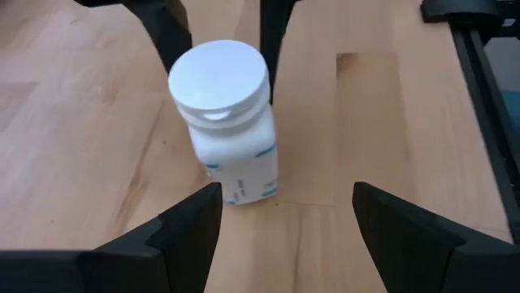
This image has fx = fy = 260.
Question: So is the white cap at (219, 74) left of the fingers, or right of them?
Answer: left

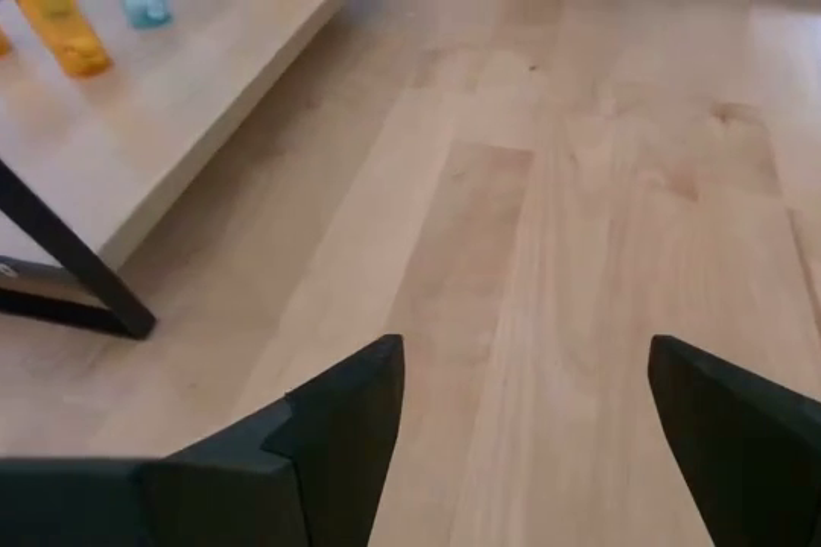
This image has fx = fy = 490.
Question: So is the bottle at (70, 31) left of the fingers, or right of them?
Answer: left

